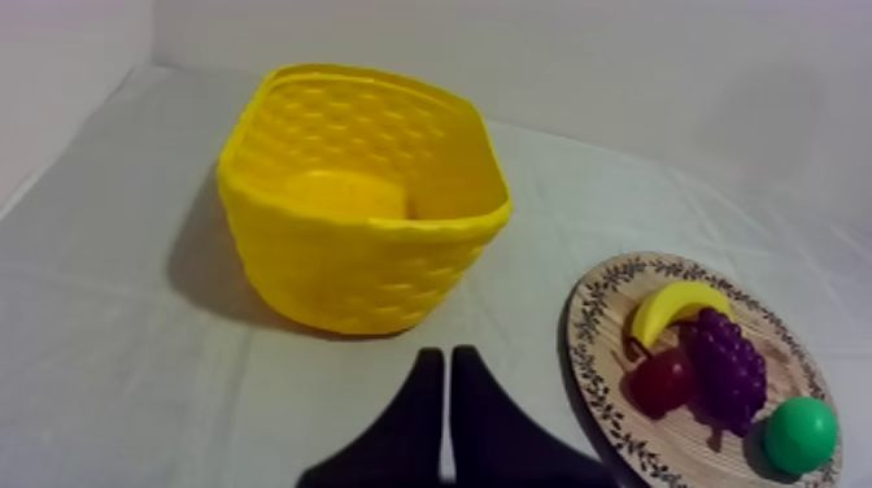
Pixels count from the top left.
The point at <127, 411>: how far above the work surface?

About 0.0 cm

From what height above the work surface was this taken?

About 28.1 cm

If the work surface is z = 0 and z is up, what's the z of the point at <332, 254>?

About 8.8 cm

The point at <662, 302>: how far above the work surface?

About 3.7 cm

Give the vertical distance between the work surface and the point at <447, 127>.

About 8.0 cm

